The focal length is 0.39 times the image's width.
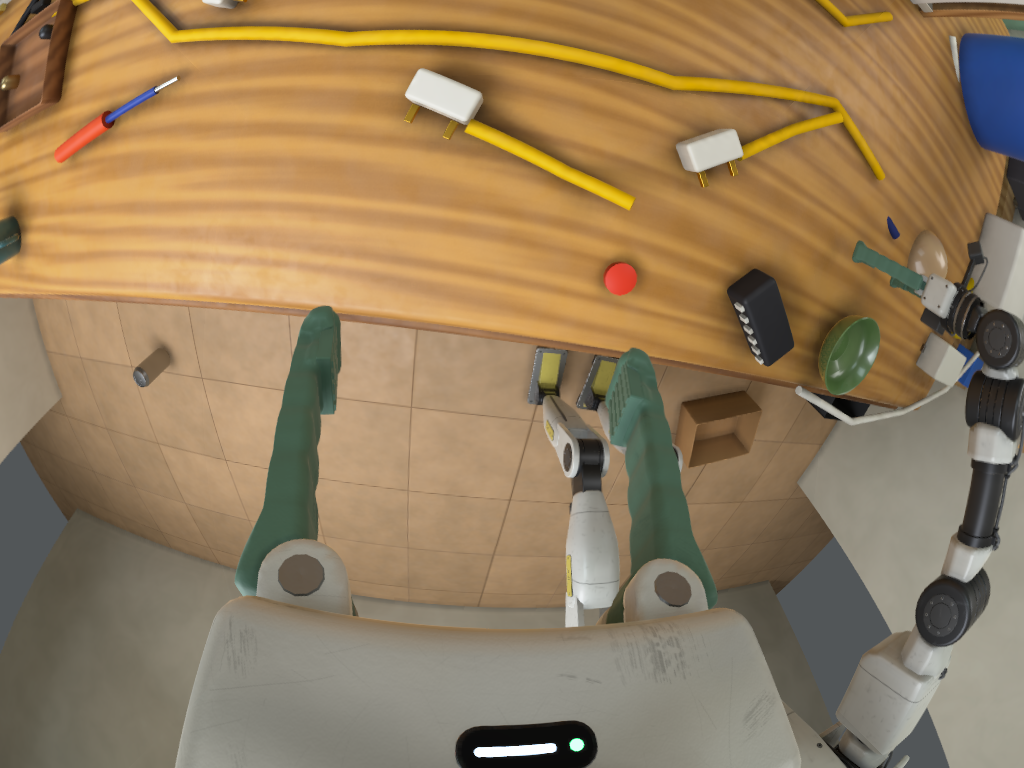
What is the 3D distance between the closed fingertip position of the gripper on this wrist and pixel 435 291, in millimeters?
294

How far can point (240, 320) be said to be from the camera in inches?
45.08

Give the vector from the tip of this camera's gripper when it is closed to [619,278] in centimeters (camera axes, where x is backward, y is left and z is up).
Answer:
(-25.8, -13.9, 11.0)

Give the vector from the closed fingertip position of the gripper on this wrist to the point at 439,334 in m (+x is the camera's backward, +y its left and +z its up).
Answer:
(-1.076, 0.220, 0.147)

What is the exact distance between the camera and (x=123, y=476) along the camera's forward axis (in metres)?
1.509

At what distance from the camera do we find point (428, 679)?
0.140 ft

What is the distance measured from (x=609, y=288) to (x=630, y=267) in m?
0.036

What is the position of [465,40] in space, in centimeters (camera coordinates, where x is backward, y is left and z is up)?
(-28.4, 4.6, 33.9)

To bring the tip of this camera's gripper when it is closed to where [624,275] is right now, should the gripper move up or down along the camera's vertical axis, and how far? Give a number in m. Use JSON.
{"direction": "up", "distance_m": 0.113}

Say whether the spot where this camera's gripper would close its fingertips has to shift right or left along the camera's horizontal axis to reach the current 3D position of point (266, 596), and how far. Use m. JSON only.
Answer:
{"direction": "left", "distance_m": 0.030}

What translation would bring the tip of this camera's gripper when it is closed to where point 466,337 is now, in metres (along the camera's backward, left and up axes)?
(-1.090, 0.133, 0.138)

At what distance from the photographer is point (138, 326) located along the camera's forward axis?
108.4 centimetres

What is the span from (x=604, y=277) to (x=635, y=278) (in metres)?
0.038

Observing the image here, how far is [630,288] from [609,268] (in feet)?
0.119

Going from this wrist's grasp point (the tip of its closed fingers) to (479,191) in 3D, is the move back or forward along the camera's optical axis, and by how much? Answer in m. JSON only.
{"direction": "forward", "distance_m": 0.211}

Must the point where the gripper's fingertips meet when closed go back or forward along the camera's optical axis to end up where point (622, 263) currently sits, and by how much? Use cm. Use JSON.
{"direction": "forward", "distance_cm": 25.2}

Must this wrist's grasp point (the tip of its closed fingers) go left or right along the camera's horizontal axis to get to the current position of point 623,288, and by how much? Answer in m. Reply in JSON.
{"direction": "right", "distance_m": 0.145}

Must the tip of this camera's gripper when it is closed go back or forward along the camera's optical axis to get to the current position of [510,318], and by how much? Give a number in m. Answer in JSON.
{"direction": "forward", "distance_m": 0.295}

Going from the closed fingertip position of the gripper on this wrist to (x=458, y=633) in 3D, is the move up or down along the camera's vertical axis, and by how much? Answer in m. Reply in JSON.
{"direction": "down", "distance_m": 0.051}

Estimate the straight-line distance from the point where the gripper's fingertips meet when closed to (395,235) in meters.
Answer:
0.298
